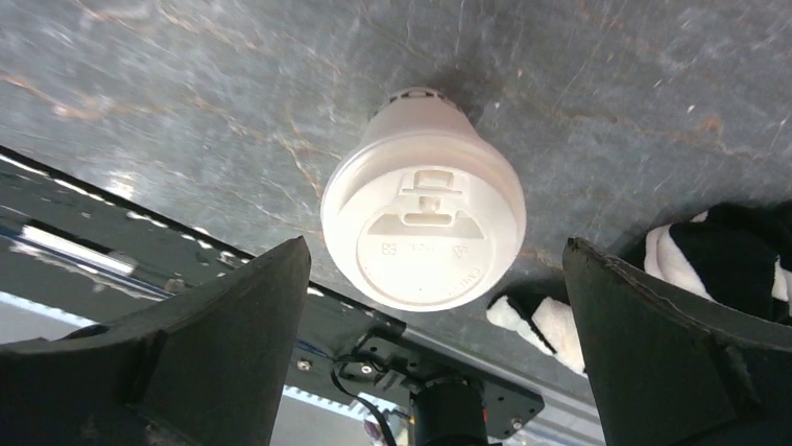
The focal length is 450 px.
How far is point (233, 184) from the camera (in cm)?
30.6
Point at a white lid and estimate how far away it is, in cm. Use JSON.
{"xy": [422, 213], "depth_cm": 18.4}
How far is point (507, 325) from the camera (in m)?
0.368
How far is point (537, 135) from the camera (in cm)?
30.5
